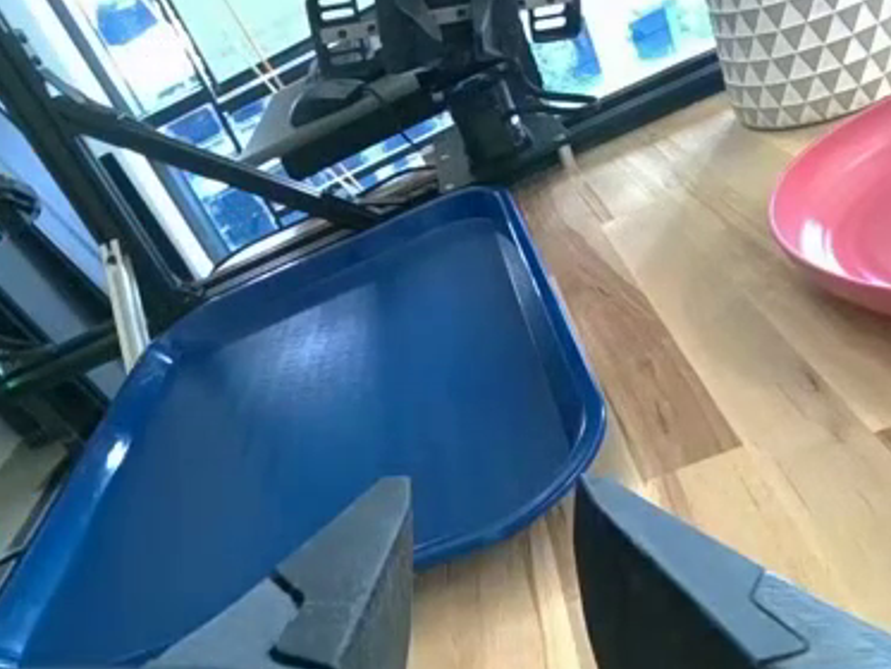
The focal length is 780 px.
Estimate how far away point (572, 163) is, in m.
0.69
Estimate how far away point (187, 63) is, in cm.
328.5
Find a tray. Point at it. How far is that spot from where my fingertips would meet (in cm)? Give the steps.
Where the fingertips would meet: pixel (501, 507), depth ~ 10.9 cm
Tray: pixel (342, 445), depth ~ 46.3 cm
Forward = object depth - fingertip depth = 46.3 - 10.9 = 35.4 cm
Right of the fingertips ~ -6.1 cm
Down from the fingertips ~ 2.3 cm
Distance = sqrt(forward**2 + right**2 + down**2) = sqrt(35.4**2 + (-6.1)**2 + 2.3**2) = 36.0 cm
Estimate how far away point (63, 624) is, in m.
0.43
